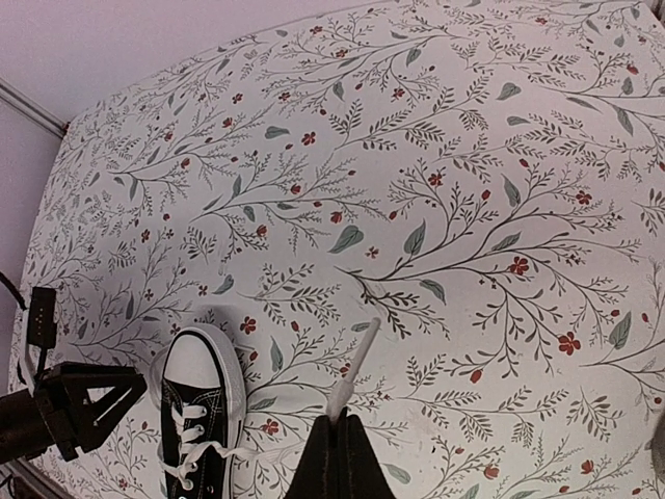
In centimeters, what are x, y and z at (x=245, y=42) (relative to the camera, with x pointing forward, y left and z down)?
(46.8, 13.5, -31.3)

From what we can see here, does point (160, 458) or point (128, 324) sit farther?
point (128, 324)

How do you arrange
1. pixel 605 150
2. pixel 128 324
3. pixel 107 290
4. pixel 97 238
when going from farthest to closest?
pixel 97 238 → pixel 107 290 → pixel 128 324 → pixel 605 150

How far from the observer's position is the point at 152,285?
1.220 feet

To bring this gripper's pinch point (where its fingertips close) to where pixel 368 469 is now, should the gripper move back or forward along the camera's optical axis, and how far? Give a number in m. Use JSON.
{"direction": "back", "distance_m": 0.029}

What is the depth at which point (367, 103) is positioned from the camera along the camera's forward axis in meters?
0.35

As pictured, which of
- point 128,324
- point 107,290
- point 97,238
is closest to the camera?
point 128,324

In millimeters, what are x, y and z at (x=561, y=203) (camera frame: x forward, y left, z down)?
(261, -196, -38)

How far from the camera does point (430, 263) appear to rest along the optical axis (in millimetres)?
284

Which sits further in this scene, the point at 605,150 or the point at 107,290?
the point at 107,290

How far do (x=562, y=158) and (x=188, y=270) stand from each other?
39.2 cm

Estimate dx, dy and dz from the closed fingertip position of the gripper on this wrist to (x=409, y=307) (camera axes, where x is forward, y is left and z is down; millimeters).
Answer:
(184, -60, -4)

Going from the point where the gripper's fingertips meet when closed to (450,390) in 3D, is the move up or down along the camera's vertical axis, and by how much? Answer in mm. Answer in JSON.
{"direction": "down", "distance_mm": 57}

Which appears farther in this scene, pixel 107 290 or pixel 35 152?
pixel 35 152

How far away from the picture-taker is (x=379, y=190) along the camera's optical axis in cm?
31.8

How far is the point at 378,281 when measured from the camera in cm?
29.3

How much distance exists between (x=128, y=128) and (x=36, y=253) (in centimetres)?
29.8

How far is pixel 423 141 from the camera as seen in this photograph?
1.050 feet

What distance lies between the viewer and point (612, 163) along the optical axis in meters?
0.25

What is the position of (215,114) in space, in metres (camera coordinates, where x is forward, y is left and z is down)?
(0.428, 0.156, -0.175)

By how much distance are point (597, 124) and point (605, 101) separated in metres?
0.04

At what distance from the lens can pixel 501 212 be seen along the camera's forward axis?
0.28 m

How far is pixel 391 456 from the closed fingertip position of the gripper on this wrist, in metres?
0.19

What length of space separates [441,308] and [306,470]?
22.4cm

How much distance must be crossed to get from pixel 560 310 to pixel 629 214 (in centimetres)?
11.3

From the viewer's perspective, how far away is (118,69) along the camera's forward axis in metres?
0.51

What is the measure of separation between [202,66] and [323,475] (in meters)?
0.58
